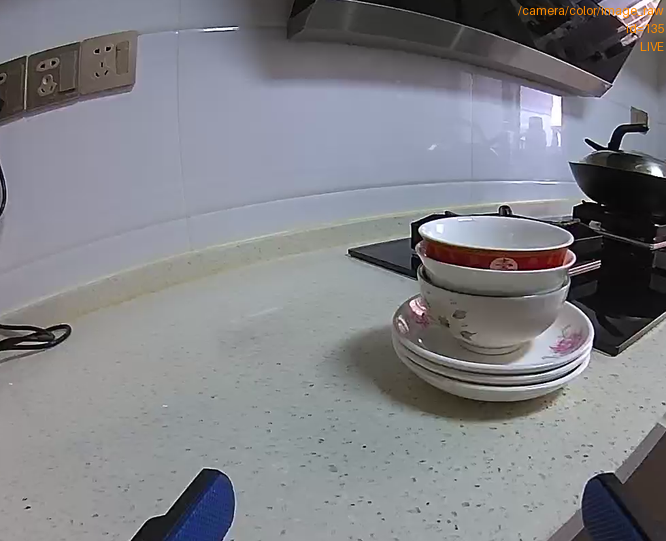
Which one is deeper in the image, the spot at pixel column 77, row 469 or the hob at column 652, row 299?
hob at column 652, row 299
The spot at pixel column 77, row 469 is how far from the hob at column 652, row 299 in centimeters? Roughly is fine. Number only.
60
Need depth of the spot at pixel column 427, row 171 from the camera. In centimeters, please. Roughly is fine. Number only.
81
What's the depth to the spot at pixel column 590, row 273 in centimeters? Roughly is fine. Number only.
51
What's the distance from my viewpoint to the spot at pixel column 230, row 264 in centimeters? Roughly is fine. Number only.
65
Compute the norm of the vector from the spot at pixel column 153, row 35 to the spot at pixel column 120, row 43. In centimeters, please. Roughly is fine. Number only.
5
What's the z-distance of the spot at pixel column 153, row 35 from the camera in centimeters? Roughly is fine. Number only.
52
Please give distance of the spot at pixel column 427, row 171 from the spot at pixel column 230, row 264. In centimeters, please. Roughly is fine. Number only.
42
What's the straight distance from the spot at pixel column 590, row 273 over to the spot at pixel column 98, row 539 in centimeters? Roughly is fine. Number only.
61
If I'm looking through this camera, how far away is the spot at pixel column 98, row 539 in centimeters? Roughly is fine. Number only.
17
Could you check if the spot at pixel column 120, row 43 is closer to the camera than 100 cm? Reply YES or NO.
YES
